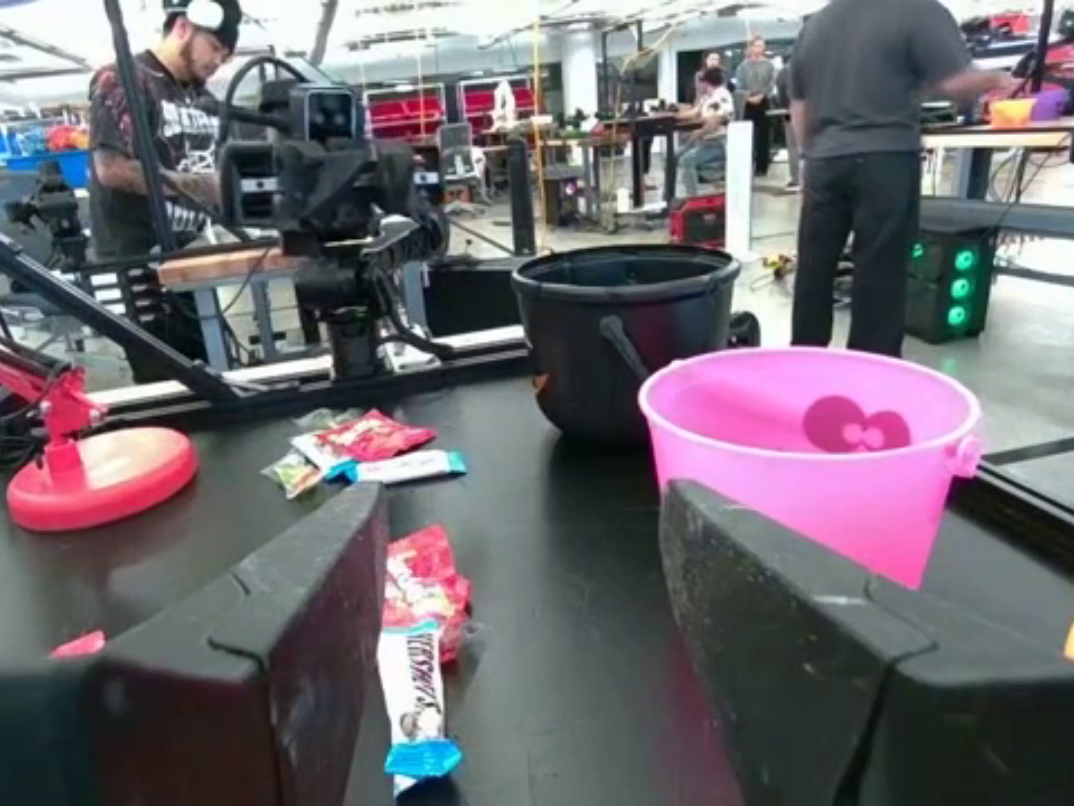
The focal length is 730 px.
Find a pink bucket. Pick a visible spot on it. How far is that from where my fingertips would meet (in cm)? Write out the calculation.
Where the fingertips would meet: at (525, 523), depth ≈ 10.9 cm
Pink bucket: at (826, 435), depth ≈ 40.4 cm
Forward = object depth - fingertip depth = 40.4 - 10.9 = 29.5 cm
Right of the fingertips ≈ 19.7 cm
Down from the fingertips ≈ 0.2 cm
Total distance = √(forward² + right² + down²) = √(29.5² + 19.7² + 0.2²) = 35.5 cm
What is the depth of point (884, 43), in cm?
203.1
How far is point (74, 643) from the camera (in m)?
0.413
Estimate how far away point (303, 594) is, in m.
0.070
